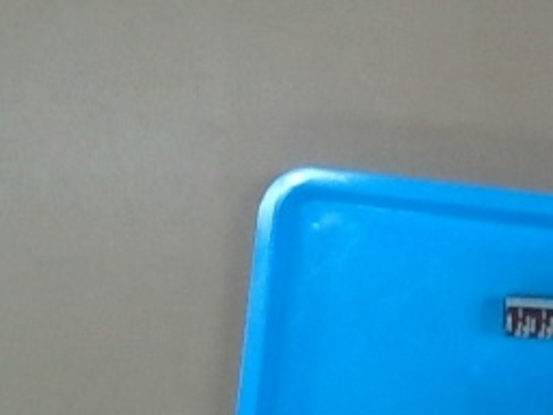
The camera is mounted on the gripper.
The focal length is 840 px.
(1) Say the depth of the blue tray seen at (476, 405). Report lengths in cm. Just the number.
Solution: 59.2
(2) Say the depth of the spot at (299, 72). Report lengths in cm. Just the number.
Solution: 61.5
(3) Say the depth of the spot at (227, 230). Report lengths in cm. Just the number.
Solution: 62.3
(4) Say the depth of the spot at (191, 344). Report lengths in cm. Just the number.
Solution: 62.8
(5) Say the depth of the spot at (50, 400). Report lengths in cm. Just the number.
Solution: 64.5
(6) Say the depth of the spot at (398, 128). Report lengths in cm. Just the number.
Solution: 60.3
